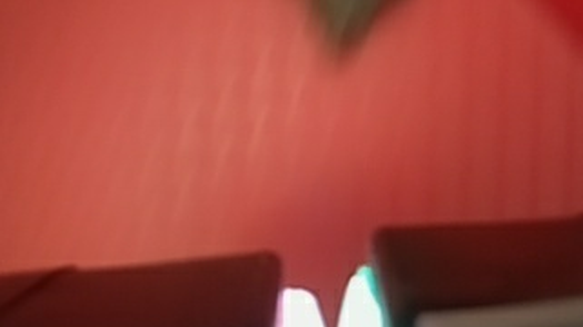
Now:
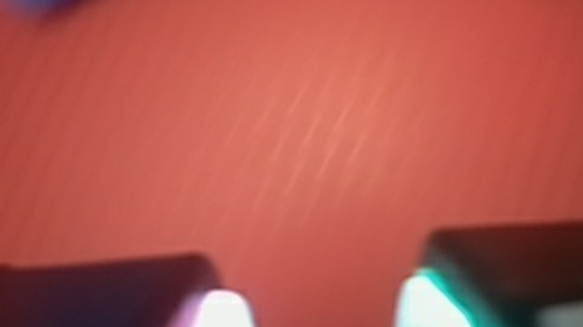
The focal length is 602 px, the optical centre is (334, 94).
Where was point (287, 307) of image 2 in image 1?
out of view
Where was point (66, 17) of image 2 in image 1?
out of view
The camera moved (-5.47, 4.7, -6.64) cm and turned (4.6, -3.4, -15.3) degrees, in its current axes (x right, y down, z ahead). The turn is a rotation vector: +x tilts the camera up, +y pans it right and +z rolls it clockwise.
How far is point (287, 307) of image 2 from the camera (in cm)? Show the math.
Same point in image 1: out of view, so can't triangulate
Estimated depth ≈ 19.3 cm
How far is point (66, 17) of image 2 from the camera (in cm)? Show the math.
Same point in image 1: out of view, so can't triangulate
Estimated depth ≈ 21.3 cm
